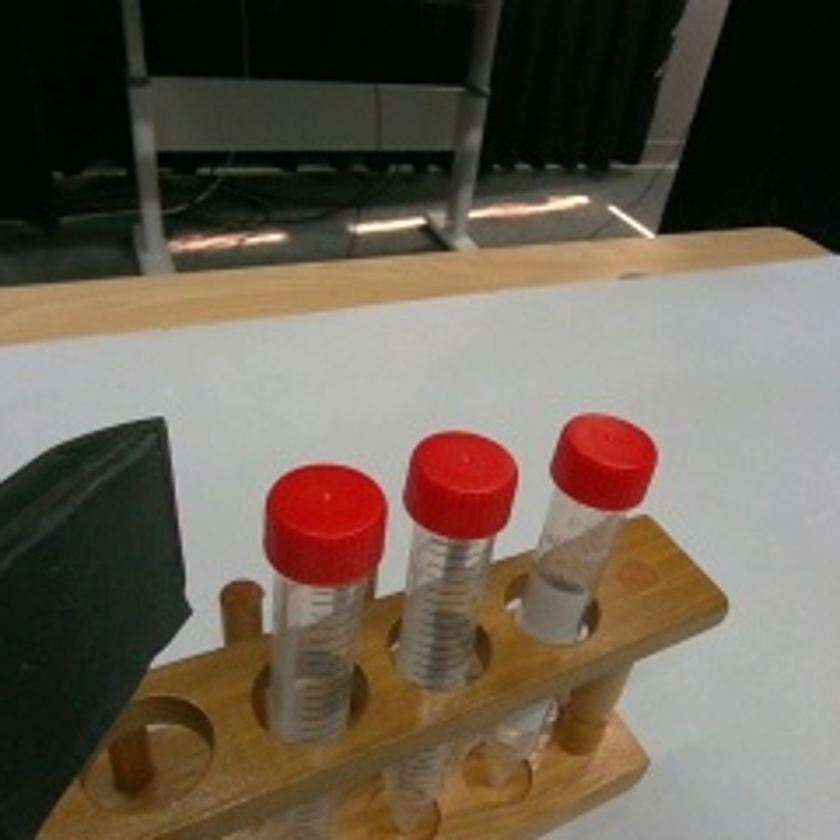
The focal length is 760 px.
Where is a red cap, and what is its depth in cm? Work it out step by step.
Location: (327, 502)
Edge pixels: (267, 525), (383, 525)
Size in pixels = 383 - 267 = 116 px
Real size ≈ 1.9 cm
Distance from the camera = focal length · real size / size in pixels = 760 · 1.9 / 116 = 12.4 cm
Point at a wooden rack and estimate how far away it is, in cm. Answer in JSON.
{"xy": [194, 775], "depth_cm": 14.0}
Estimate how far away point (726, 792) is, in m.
0.241
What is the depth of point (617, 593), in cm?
18.8
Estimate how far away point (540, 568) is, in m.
0.172
